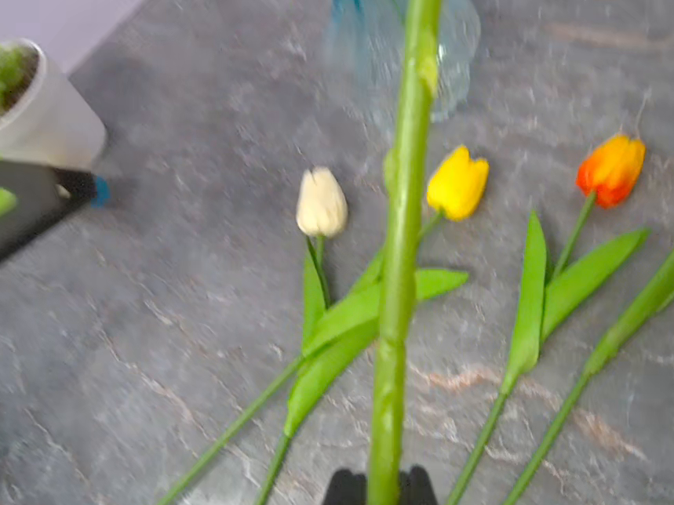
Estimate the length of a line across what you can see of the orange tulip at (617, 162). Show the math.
Physical span ≈ 4.4 cm
Endpoints: (592, 195), (637, 138)
Span in pixels = √((637 - 592)² + (195 - 138)²) = 73 px
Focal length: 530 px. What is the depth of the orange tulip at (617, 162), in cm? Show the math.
Depth = focal length · physical span / span in pixels = 530 · 4.4 / 73 = 31.9 cm
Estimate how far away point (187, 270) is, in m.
0.406
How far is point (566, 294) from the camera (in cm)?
30.9
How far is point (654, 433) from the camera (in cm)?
28.2
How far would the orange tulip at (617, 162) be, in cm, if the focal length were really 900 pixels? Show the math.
Depth = focal length · physical span / span in pixels = 900 · 4.4 / 73 = 54.2 cm
